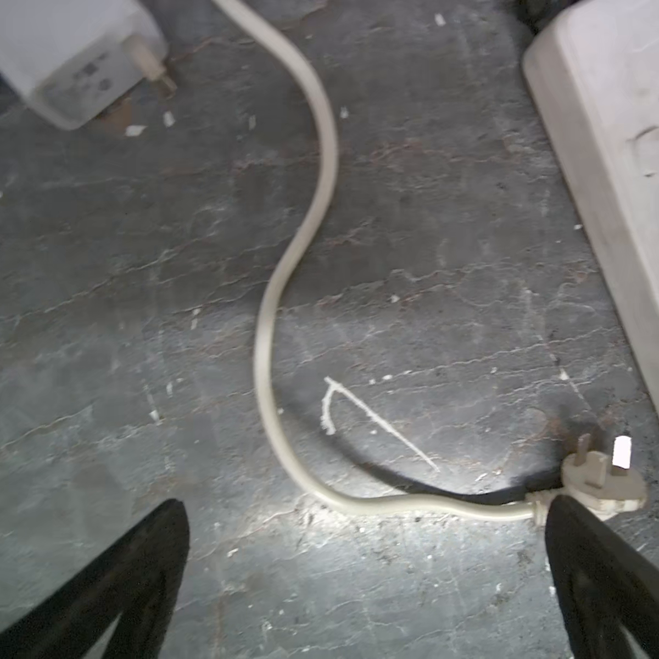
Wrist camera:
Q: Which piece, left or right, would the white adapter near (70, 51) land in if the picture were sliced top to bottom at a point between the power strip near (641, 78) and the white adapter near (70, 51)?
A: left
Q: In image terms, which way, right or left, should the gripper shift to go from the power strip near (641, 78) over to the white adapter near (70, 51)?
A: left
